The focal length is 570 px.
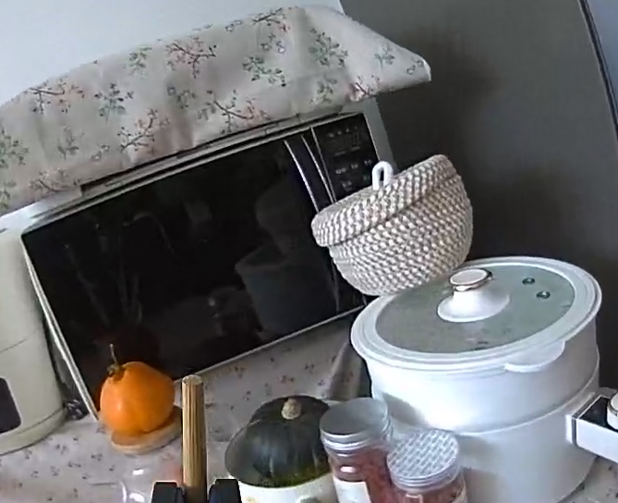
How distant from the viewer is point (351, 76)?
66.5cm

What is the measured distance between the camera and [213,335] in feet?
2.255

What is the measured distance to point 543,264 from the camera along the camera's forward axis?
54.0 centimetres

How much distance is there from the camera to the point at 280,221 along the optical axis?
0.694 m

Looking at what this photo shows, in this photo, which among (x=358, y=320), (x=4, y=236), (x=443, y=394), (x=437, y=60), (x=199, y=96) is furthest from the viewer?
(x=437, y=60)

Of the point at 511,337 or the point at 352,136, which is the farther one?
the point at 352,136

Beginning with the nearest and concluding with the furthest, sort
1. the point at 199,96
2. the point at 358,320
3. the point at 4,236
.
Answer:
the point at 358,320
the point at 199,96
the point at 4,236

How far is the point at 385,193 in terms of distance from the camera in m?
0.529

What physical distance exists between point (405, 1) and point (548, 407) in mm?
647

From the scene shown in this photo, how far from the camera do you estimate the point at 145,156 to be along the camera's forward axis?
1.999 ft

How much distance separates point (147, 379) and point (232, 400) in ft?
0.647

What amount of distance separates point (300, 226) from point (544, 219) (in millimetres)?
327

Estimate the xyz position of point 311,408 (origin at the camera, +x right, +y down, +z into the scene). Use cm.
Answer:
(0.5, 15.6, 55.8)

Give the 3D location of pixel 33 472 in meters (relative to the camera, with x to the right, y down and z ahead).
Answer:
(-0.363, 0.290, 0.652)

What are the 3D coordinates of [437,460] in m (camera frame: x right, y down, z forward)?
(0.101, 0.151, 0.401)

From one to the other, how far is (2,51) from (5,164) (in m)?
0.419

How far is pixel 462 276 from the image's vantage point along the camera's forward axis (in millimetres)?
503

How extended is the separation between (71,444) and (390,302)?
45.2 centimetres

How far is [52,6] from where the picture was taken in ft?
2.758

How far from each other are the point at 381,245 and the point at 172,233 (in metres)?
0.250

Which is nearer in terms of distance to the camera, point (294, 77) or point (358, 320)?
point (358, 320)

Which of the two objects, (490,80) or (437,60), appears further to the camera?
(437,60)

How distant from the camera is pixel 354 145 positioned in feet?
2.312
